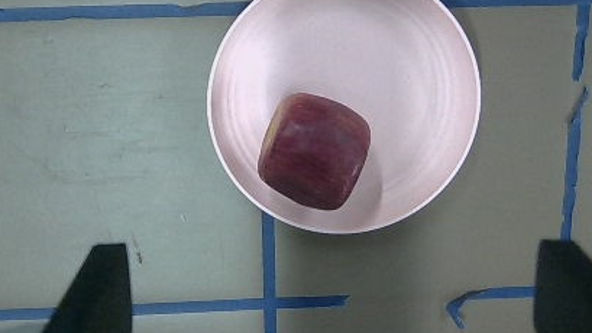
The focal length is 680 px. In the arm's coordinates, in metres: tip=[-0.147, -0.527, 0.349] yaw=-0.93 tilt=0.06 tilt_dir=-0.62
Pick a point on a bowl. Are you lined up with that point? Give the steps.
Bowl: at (355, 35)
Going straight down, the gripper lands at: (282, 58)
Gap right in the picture ~ 0.055 m
Gap up in the picture ~ 0.017 m
Picture right, in the arm's axes = (cos(yaw), sin(yaw)) = (cos(-0.93), sin(-0.93)) = (0.598, -0.802)
Picture up, in the arm's axes = (-sin(yaw), cos(yaw)) = (0.802, 0.598)
Move = gap right * picture right + gap up * picture up = 0.055 * (0.598, -0.802) + 0.017 * (0.802, 0.598) = (0.047, -0.034) m
Goal = tip + move = (-0.147, -0.527) + (0.047, -0.034) = (-0.100, -0.561) m
Length of the move = sqrt(0.047**2 + (-0.034)**2) = 0.058 m
Lined up (within 0.02 m)? 0.058 >= 0.02, so no
